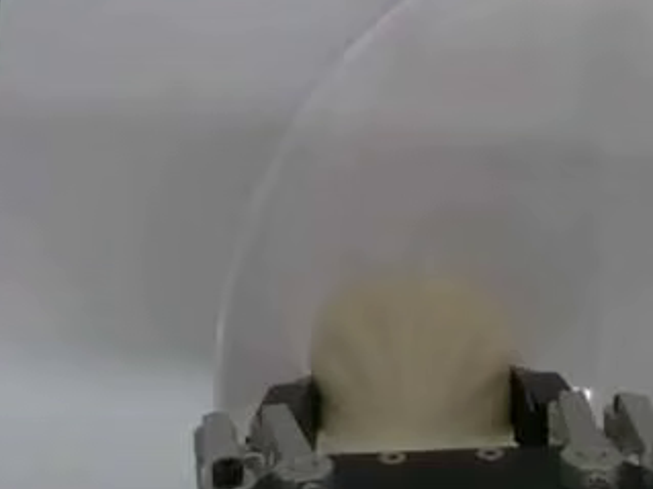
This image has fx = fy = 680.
In this image, is point 17,357 over 15 cm away from the camera? Answer yes or no.
yes

In this image, is point 195,416 over 40 cm away from the camera? Answer yes or no.
no

In this image, is point 641,236 over 10 cm away from the camera? Answer yes or no.
yes

In this image, is point 533,19 over 10 cm away from the camera? Answer yes or no.
yes

